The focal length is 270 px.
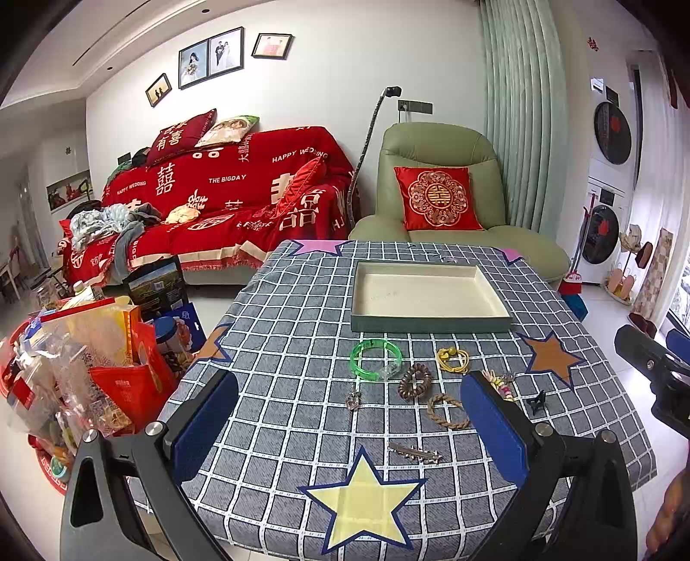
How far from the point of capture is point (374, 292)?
542 mm

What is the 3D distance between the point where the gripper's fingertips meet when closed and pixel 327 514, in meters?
0.198

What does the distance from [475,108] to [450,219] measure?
1176mm

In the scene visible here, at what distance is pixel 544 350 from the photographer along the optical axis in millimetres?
374

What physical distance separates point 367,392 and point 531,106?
1600mm

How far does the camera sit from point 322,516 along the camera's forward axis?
19.8cm

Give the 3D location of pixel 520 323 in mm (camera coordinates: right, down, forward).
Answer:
(340, 54, 443)

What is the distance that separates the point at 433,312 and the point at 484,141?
4.797ft

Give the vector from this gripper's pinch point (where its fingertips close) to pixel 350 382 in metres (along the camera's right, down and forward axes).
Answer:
(0.004, 0.085, 0.224)

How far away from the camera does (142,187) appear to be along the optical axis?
1.693 meters

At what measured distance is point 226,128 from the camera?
1511 millimetres

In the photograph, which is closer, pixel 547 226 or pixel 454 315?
pixel 454 315

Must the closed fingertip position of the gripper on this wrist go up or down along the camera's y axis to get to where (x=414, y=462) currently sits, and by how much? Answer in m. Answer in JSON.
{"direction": "down", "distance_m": 0.151}

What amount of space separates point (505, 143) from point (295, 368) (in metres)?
1.780

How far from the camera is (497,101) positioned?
122.5 centimetres

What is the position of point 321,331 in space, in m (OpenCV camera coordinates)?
(-0.044, 0.060, 0.447)

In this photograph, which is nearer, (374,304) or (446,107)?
(374,304)

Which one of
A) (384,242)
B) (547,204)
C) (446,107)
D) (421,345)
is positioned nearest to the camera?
(421,345)

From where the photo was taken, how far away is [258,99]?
1573 mm

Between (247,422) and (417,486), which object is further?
(247,422)

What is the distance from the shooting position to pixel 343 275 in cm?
61.8

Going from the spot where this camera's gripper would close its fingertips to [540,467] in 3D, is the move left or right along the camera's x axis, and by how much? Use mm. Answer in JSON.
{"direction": "right", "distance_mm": 53}

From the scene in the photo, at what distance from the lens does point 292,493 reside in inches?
8.61

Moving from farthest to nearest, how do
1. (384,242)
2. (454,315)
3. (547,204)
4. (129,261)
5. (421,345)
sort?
(129,261) > (547,204) > (384,242) > (454,315) > (421,345)

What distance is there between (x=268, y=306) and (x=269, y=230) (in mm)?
806

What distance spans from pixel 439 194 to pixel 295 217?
0.714 m

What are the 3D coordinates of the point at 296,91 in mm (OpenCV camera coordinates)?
(-386, -1534, 1541)
